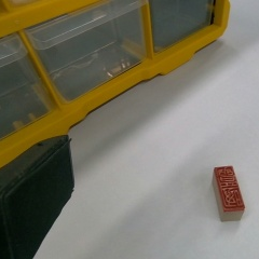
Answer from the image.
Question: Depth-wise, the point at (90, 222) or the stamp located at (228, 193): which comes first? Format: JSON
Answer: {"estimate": "stamp located at (228, 193)"}

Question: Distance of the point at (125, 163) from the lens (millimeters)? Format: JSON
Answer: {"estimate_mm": 219}

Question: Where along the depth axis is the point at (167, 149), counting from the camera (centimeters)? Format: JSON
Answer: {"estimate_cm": 22.2}

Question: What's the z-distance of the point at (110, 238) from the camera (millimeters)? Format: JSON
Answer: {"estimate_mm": 177}

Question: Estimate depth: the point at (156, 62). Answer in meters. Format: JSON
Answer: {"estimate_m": 0.277}

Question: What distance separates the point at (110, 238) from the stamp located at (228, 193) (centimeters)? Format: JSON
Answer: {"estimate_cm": 9.3}

